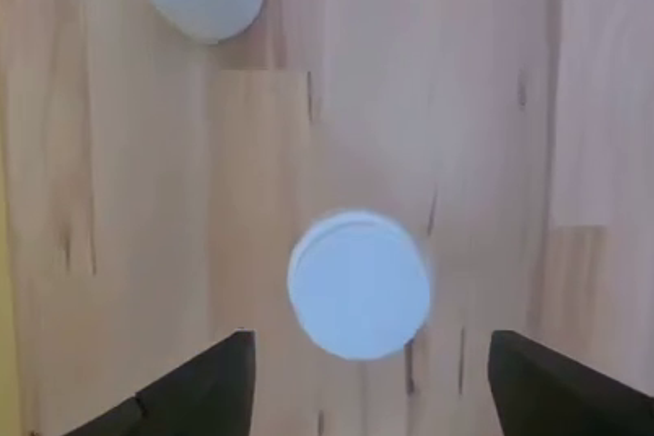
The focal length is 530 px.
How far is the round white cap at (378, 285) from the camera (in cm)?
13.7
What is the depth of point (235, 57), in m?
0.194
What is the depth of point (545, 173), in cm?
20.0
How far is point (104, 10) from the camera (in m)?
0.192
